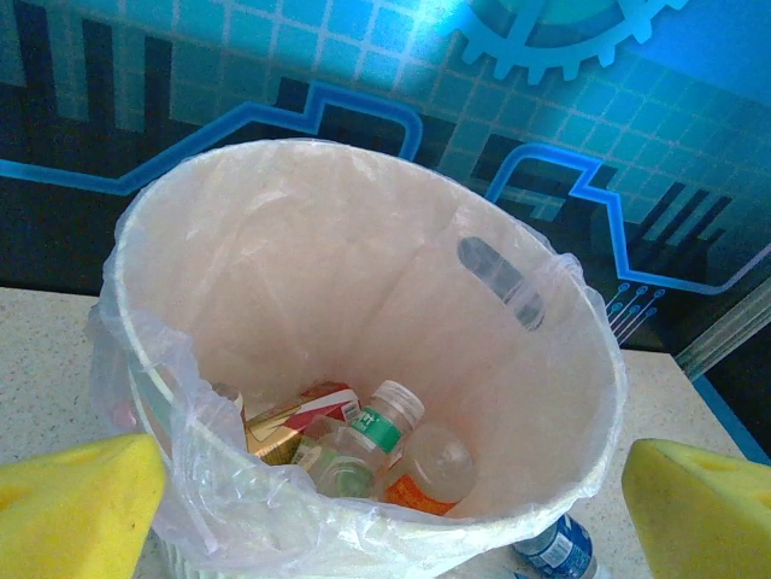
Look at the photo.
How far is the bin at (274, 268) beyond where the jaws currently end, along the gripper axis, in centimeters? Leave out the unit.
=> 26.6
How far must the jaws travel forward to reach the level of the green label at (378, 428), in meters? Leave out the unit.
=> 0.186
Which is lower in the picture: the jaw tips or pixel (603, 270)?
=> the jaw tips
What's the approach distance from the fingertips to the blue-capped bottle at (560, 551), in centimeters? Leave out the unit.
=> 20.9
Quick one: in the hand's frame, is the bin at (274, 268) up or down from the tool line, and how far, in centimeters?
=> down 8.0
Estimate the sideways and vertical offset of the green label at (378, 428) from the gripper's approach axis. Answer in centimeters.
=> left 0.9; down 16.9
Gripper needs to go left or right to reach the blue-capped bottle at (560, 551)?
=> right
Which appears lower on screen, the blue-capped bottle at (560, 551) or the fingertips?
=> the blue-capped bottle at (560, 551)
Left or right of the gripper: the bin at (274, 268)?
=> left
